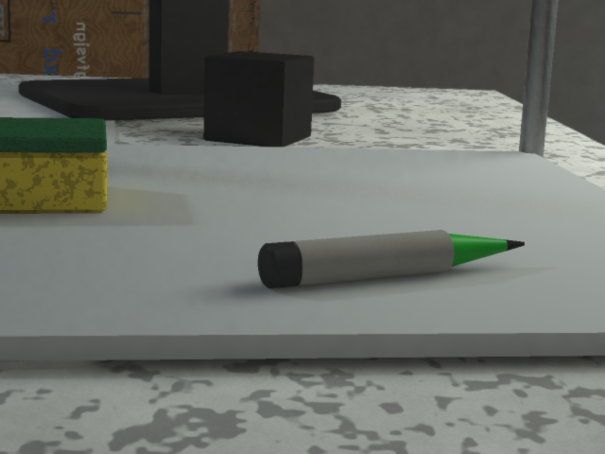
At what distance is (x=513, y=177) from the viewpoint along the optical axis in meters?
0.535

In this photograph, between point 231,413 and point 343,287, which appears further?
point 343,287

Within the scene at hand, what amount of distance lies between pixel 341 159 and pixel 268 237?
0.179 m

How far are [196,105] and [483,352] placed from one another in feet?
1.576

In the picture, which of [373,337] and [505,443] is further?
[373,337]

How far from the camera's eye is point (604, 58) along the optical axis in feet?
12.392

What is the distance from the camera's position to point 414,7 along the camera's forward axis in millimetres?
4150

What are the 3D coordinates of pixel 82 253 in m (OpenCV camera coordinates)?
(-0.076, 0.009, 0.365)

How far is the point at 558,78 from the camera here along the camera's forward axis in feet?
12.743

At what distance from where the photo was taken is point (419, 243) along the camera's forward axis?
0.347 metres

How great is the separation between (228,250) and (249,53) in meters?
0.331

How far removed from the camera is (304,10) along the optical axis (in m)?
4.429

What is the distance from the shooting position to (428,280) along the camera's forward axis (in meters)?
0.349

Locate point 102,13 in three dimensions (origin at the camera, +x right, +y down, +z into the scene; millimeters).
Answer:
(-322, -343, 1690)

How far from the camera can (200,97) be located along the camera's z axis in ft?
2.562

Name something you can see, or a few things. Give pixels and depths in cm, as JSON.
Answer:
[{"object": "monitor", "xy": [168, 71], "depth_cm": 78.8}, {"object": "marker", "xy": [371, 256], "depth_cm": 33.9}]

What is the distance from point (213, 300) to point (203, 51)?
1.663 feet

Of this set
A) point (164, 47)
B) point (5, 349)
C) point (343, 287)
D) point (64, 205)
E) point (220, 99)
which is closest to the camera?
point (5, 349)
